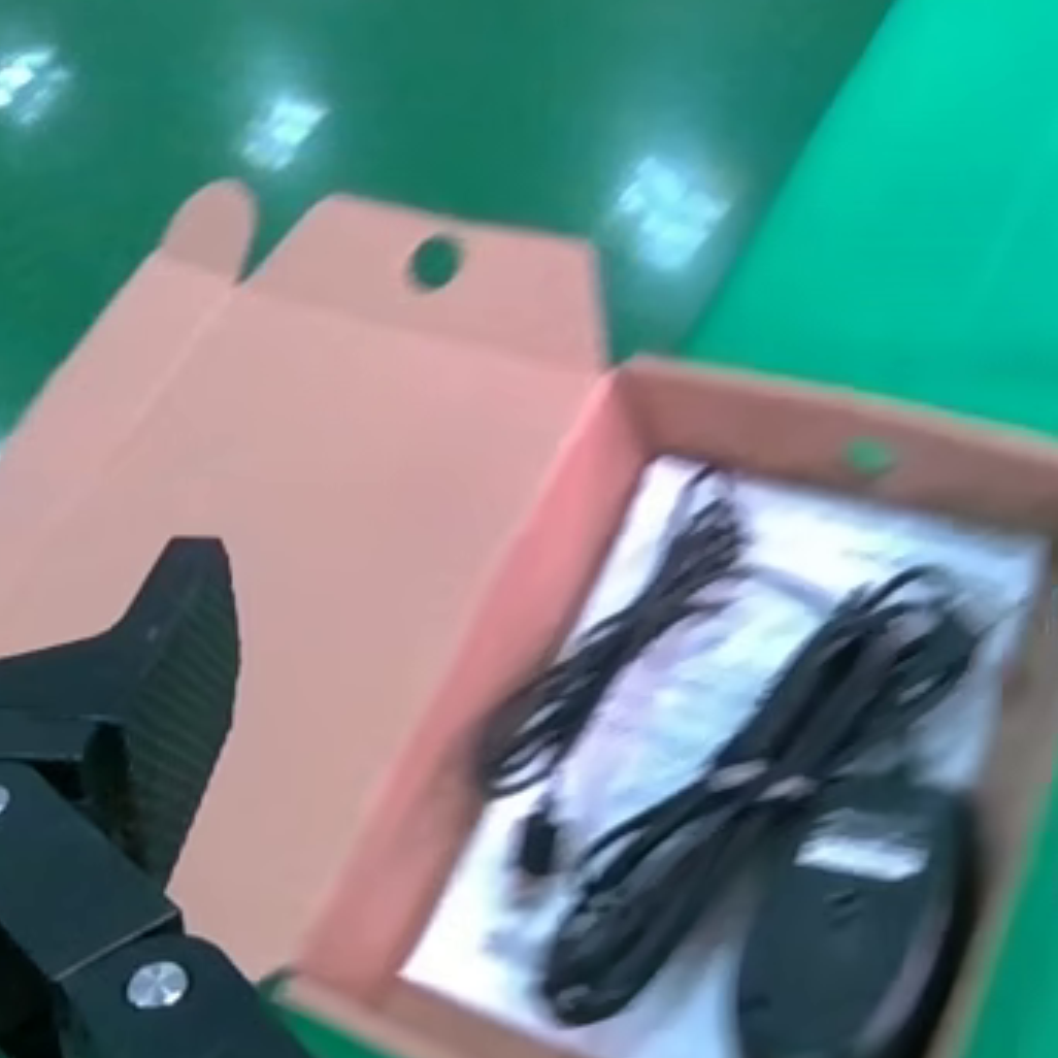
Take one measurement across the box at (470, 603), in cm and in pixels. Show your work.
True size ~ 26.1 cm
Opposite edges: (313, 1013), (596, 277)
Size in the image = sqrt((596 - 313)**2 + (1013 - 277)**2) = 789 px
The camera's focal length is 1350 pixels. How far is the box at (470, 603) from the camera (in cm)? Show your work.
Depth = focal length * true size / size in the image = 1350 * 26.1 / 789 = 44.7 cm
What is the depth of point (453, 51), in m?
0.637
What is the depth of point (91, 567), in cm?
48.1
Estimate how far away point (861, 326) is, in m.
0.497
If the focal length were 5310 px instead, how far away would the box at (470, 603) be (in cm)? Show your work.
Depth = focal length * true size / size in the image = 5310 * 26.1 / 789 = 175.7 cm
